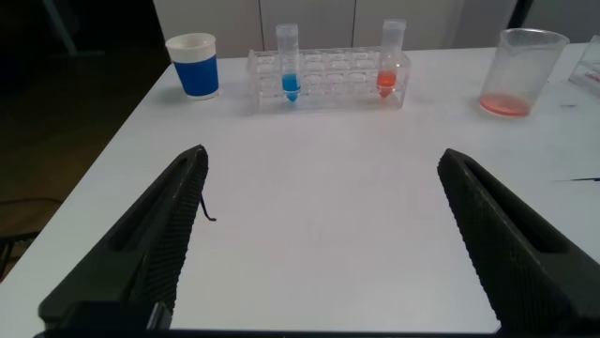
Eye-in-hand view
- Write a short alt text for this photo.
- A robot gripper's view of a white table with a paper cup, a rack of tubes and a clear cup.
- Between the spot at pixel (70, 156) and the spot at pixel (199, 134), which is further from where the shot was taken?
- When the spot at pixel (199, 134) and the spot at pixel (70, 156) are compared by camera distance, the farther is the spot at pixel (70, 156).
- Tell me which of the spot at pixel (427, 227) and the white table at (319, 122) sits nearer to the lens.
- Out of the spot at pixel (427, 227) and the white table at (319, 122), closest to the camera is the spot at pixel (427, 227).
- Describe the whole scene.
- Two black gripper fingers frame a mostly empty white tabletop. Toward the back stand a blue and white paper cup, a clear rack holding one tube with blue contents and one with red, and a clear cup with a little red liquid. Part of another clear object is visible at the right edge.
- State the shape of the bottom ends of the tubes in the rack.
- Tapered, like a cone
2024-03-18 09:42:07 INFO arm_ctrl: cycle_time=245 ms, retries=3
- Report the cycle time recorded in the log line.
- 245 ms
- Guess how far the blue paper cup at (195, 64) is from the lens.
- The blue paper cup at (195, 64) has a depth from the camera of 18.6 inches.
